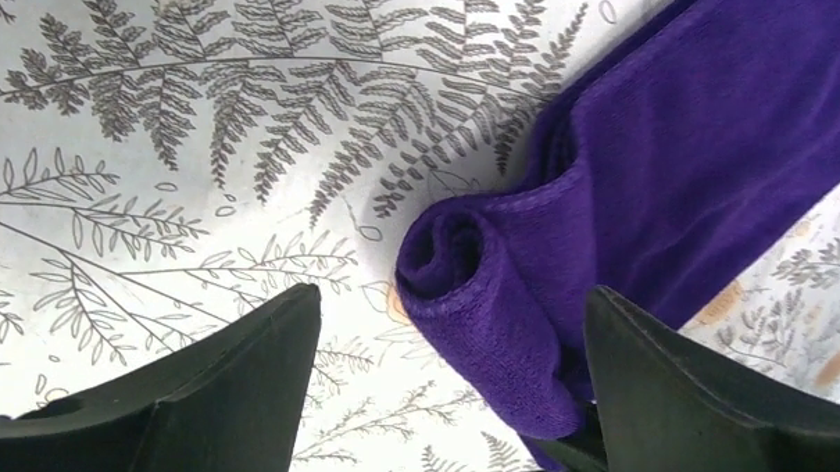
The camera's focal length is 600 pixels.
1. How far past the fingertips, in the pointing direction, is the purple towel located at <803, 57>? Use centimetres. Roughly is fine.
13cm
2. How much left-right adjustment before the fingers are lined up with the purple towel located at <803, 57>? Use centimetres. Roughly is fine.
right: 15cm
